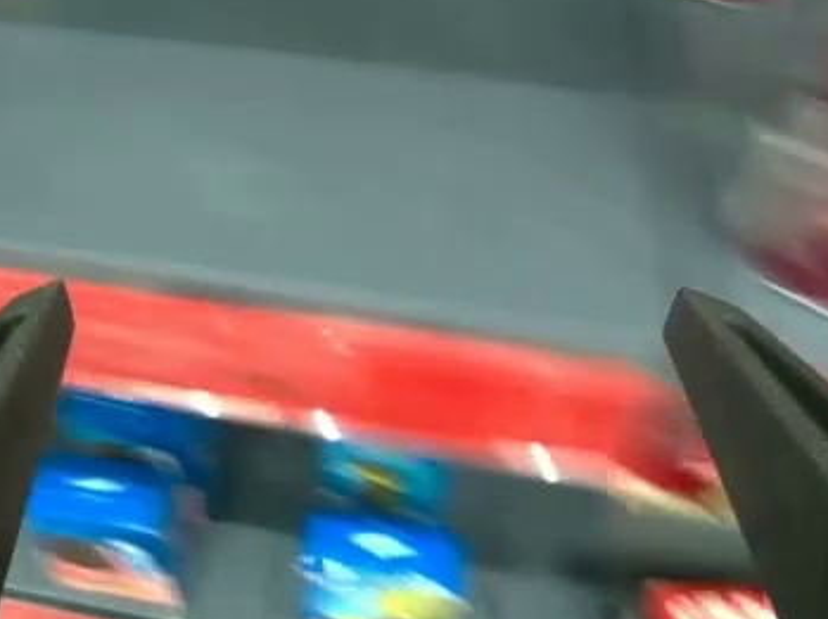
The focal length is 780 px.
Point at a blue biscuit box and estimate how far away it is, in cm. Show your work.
Position in the image: (383, 563)
Opposite edges: (304, 578), (465, 593)
Size in the image = √((465 − 304)² + (593 − 578)²) = 162 px
Actual size ≈ 9.3 cm
Distance = focal length × actual size / size in the image = 780 × 9.3 / 162 = 44.8 cm
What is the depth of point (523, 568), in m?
0.555
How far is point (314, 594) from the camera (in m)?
0.470
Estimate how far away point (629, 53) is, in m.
0.389
